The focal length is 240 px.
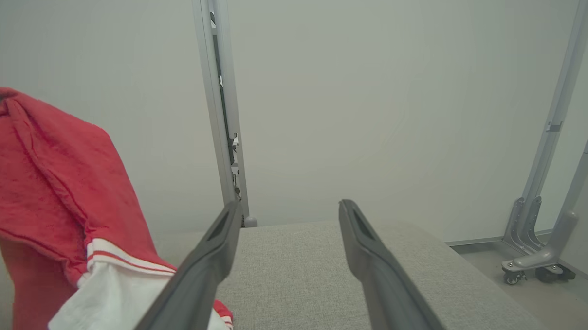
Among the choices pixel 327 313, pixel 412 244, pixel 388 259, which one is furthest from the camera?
pixel 412 244

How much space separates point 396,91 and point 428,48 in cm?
13.0

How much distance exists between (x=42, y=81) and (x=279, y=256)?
670 millimetres

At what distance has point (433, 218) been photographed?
78.1 centimetres

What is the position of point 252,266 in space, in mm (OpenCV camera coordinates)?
(-56, 139, 326)

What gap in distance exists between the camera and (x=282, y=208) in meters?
0.716

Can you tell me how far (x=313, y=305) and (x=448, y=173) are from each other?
664 millimetres

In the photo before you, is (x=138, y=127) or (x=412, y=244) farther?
(x=138, y=127)

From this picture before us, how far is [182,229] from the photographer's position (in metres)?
0.687

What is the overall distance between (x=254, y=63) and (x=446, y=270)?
1.849ft

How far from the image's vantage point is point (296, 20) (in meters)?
0.574

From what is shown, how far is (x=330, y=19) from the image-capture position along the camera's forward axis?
0.581m

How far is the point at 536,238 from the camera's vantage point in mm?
803

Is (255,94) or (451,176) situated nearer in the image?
(255,94)

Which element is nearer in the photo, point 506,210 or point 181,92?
point 181,92

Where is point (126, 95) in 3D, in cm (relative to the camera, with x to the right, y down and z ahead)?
(-40.4, -17.0, 56.1)

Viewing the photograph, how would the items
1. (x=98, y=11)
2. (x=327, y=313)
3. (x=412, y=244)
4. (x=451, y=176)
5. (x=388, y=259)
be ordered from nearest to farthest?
(x=388, y=259) < (x=327, y=313) < (x=412, y=244) < (x=98, y=11) < (x=451, y=176)

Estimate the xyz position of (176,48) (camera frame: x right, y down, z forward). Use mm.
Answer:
(-277, -276, 555)

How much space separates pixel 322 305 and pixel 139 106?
59.6 centimetres

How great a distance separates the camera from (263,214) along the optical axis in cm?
71.6

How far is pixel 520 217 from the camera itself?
798mm

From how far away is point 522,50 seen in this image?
0.648 metres

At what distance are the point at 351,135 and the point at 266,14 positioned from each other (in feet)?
1.214
